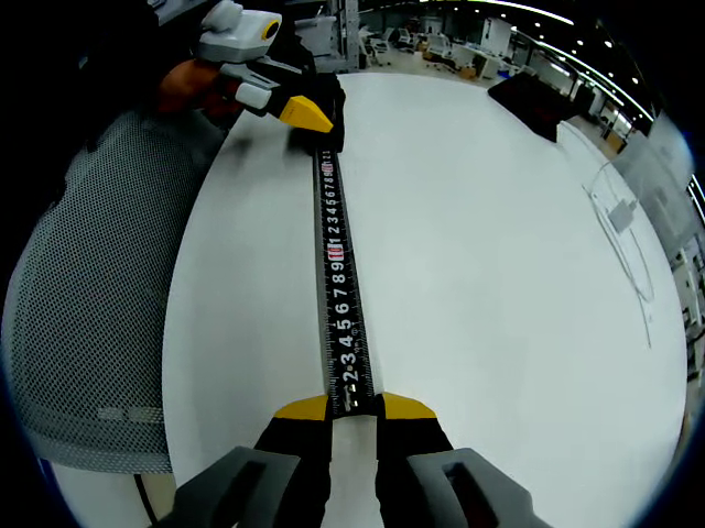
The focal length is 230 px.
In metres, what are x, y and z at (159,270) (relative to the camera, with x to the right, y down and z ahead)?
(-0.198, -0.011, 0.176)

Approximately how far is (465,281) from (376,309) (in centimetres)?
7.0

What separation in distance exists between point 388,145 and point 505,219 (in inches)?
5.74

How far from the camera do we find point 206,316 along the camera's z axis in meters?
0.15

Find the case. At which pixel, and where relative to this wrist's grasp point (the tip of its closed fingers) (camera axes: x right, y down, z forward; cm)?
(334, 97), offset (-2.5, -25.8, 6.7)

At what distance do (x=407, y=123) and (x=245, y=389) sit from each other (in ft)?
1.09

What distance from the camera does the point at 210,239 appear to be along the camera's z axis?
0.18m

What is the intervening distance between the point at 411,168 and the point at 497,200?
9.4 cm

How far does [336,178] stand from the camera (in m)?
0.19

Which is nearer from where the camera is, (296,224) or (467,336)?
(467,336)

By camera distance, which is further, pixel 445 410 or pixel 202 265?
pixel 202 265

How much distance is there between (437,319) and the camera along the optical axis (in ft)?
0.48

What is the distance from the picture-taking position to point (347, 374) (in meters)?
0.11

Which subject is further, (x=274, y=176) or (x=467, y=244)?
(x=274, y=176)

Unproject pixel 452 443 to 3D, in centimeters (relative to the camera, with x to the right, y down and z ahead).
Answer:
(6.2, 10.4, 11.2)

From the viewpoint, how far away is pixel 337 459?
0.11 meters

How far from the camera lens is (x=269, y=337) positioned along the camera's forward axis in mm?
143

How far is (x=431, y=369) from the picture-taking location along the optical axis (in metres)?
0.13
